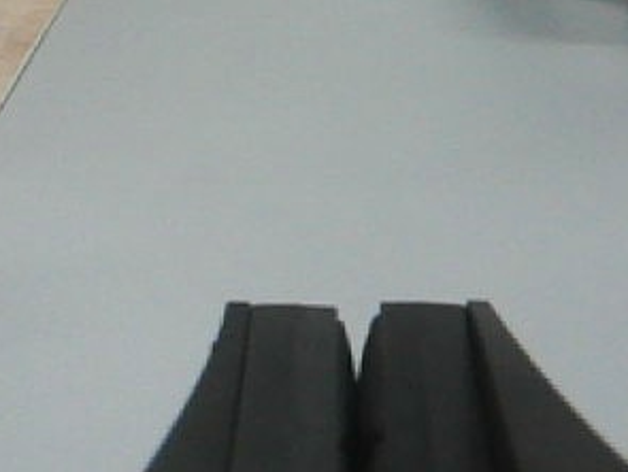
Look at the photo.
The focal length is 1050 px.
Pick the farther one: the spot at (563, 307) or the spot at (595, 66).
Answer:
the spot at (595, 66)
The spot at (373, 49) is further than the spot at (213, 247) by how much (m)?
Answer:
0.47 meters
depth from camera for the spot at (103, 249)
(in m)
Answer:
1.60 meters
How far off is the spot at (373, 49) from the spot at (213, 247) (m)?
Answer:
0.66 meters
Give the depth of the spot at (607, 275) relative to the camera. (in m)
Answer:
1.52 meters
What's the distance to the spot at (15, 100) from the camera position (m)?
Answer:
1.95 meters
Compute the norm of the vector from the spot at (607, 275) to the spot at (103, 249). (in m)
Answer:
0.73 meters
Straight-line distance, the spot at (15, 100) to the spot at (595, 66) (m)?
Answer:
1.08 meters
